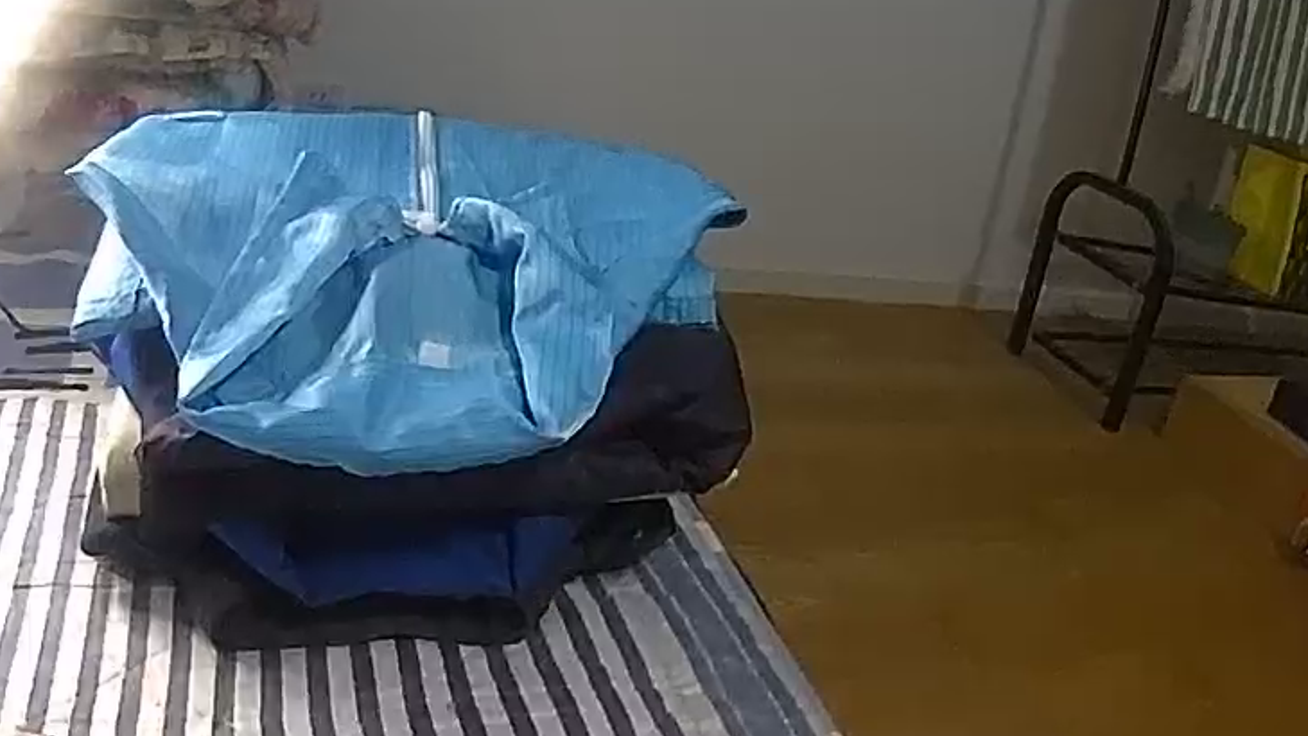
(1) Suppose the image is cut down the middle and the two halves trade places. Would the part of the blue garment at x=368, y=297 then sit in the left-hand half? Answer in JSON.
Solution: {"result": "no"}
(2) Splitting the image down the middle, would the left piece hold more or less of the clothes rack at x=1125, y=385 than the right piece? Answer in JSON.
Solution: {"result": "less"}
